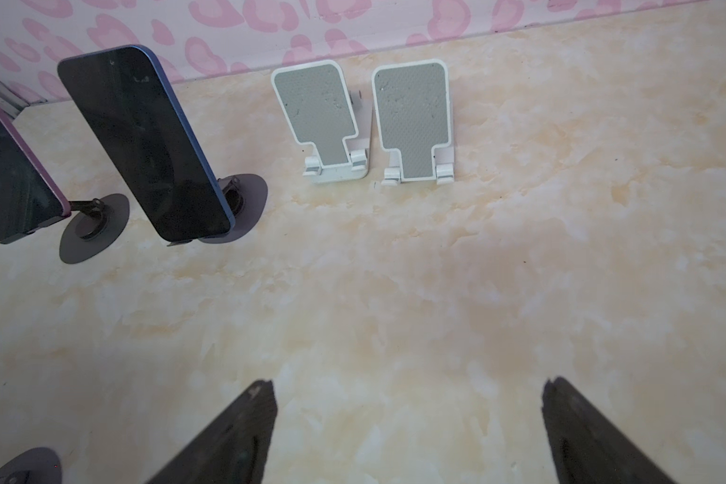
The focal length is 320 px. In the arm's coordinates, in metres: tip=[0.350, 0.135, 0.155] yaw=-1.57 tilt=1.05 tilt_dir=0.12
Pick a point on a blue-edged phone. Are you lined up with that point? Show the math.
Blue-edged phone: pixel (142, 143)
Spot straight below the gripper: (445, 418)
Gap right in the picture ~ -0.214 m
Gap up in the picture ~ 0.171 m
Picture right, in the arm's axes = (cos(yaw), sin(yaw)) = (cos(-1.57), sin(-1.57)) = (0.001, -1.000)
Picture up, in the arm's axes = (-sin(yaw), cos(yaw)) = (1.000, 0.001)
Move = gap right * picture right + gap up * picture up = -0.214 * (0.001, -1.000) + 0.171 * (1.000, 0.001) = (0.171, 0.214) m
Target = tip + move = (0.350, 0.135) + (0.171, 0.214) = (0.521, 0.349) m
Length of the move = sqrt(0.171**2 + 0.214**2) = 0.274 m
Lined up (within 0.02 m)? 0.274 >= 0.02, so no
